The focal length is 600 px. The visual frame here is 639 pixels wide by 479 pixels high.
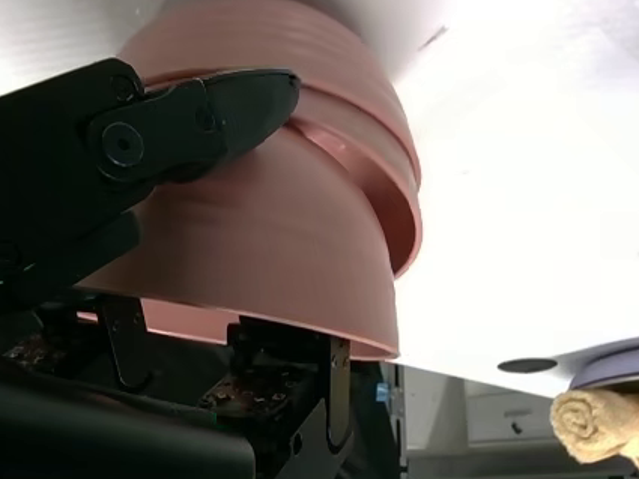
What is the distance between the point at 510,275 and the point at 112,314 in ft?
1.151

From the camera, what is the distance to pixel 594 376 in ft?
1.831

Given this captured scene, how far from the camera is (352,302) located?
0.442 feet

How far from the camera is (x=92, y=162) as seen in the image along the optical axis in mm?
86

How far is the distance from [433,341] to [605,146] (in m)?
0.304

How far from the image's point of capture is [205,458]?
0.242 feet

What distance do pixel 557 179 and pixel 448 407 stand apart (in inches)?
65.69

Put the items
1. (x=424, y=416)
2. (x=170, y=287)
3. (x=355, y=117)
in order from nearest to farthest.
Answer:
(x=170, y=287)
(x=355, y=117)
(x=424, y=416)

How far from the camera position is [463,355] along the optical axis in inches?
23.48

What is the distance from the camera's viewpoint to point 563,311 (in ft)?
1.585

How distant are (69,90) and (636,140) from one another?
0.276m

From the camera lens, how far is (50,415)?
0.060 m

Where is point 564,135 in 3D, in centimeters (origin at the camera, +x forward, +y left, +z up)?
(28.8, -11.3, 4.8)

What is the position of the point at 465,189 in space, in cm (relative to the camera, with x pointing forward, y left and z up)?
(33.3, -7.9, 2.6)

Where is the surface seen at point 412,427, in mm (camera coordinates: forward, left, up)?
(1916, -301, -611)

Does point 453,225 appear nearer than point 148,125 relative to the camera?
No

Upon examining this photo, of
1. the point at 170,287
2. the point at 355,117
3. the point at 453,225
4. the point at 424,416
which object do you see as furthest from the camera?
the point at 424,416

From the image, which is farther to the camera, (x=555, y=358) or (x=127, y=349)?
(x=555, y=358)

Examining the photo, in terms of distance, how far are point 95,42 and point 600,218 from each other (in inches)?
11.19

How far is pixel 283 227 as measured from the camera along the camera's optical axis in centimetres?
12.9

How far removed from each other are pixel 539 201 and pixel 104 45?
0.779 feet

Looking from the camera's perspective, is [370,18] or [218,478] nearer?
[218,478]

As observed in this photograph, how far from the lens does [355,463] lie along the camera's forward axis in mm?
950
